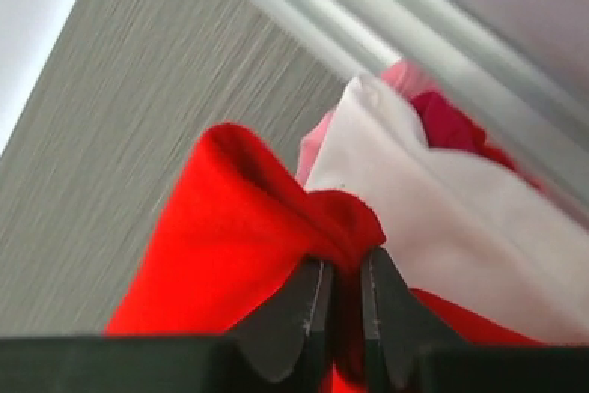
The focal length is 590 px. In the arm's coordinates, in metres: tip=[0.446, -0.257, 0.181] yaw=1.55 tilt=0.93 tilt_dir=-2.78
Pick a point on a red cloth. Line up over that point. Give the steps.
Red cloth: pixel (238, 226)
Going straight down, the gripper lands at: (456, 224)
Offset right in the picture ≈ -0.022 m
Offset up in the picture ≈ 0.008 m
Picture right, in the arm's axes = (cos(yaw), sin(yaw)) = (cos(1.55), sin(1.55)) = (0.021, 1.000)
Picture up, in the arm's axes = (-sin(yaw), cos(yaw)) = (-1.000, 0.021)
Move = offset right * picture right + offset up * picture up = -0.022 * (0.021, 1.000) + 0.008 * (-1.000, 0.021) = (-0.008, -0.022) m
Target = tip + move = (0.446, -0.257) + (-0.008, -0.022) = (0.438, -0.279) m
Distance to move = sqrt((-0.008)^2 + (-0.022)^2) = 0.023 m
Lined up already (within 0.02 m)? 0.023 >= 0.02, so no
